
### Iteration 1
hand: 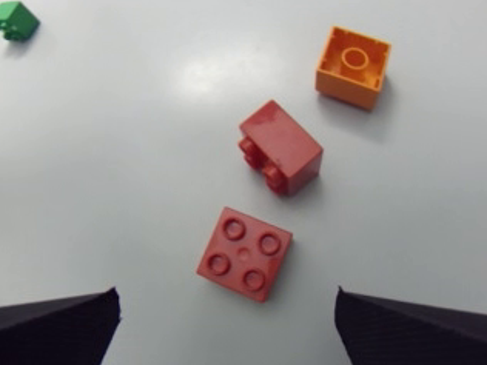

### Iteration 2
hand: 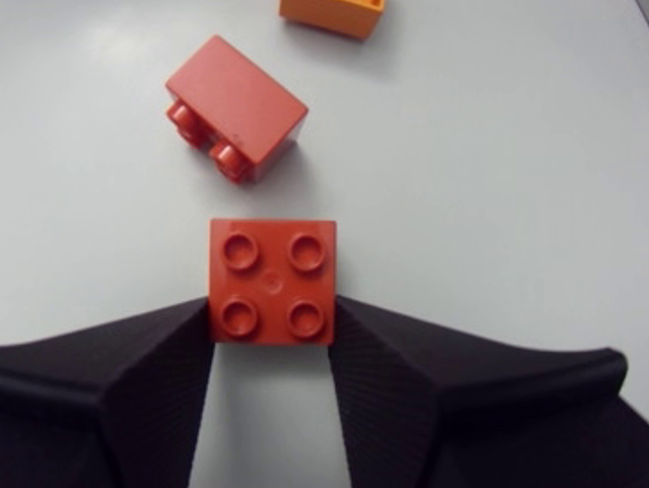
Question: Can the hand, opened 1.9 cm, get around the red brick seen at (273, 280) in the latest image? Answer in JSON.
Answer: {"estimate": false}

